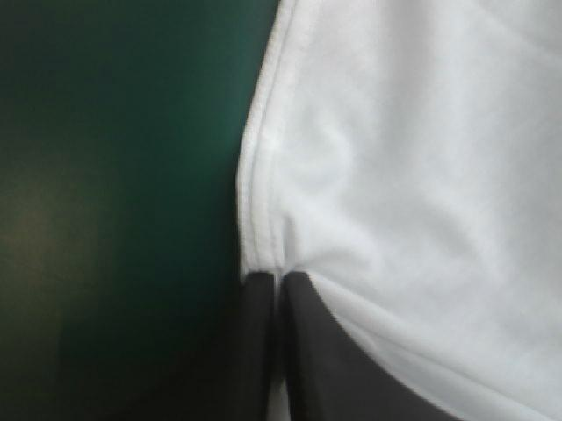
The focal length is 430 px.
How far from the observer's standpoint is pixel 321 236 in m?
0.126

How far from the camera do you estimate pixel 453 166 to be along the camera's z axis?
137 millimetres

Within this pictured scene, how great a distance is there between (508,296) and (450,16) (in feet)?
0.295

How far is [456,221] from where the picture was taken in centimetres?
13.6

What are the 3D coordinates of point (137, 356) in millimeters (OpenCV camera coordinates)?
(-39, 47, 122)

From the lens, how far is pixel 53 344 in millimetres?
120

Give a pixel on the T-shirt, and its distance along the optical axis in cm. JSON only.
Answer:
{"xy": [421, 175], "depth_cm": 13.5}

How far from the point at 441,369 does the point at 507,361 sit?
0.021 meters

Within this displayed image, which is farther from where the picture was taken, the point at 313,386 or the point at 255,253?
the point at 255,253

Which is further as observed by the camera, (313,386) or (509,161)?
(509,161)

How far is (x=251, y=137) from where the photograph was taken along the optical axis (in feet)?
0.405

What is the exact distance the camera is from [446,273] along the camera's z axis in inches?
5.34

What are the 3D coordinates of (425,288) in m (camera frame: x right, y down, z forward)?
(0.046, 0.031, 0.134)

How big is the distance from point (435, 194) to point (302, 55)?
0.059 metres

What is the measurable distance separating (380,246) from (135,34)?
0.093 metres

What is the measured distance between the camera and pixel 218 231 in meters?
0.123

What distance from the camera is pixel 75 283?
119 mm
